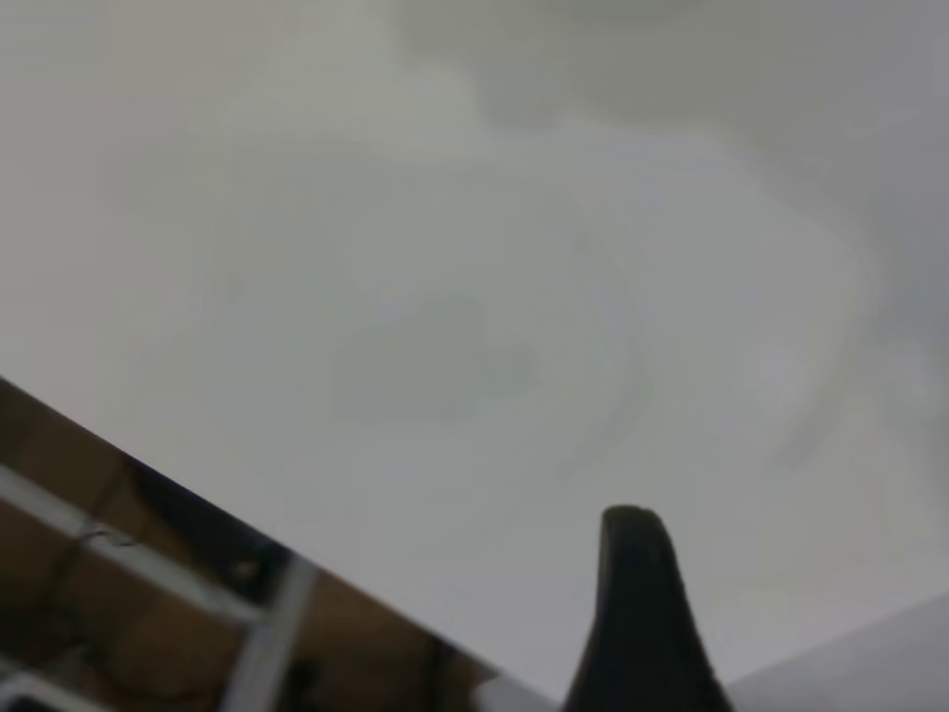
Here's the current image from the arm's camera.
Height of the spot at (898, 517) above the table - 0.0 centimeters.
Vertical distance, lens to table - 29.1 centimeters.
